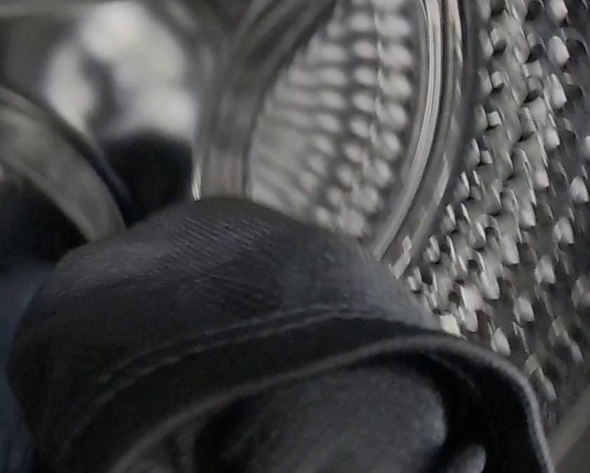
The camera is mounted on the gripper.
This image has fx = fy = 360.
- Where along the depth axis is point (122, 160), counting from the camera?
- 16.0 centimeters
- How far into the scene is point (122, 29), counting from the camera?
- 14.4 centimeters
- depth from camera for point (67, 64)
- 13.8 centimeters
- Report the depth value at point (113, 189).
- 16.0 centimeters
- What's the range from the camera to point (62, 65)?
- 13.7 centimeters
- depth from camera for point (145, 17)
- 14.7 centimeters
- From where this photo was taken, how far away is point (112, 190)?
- 16.0 centimeters
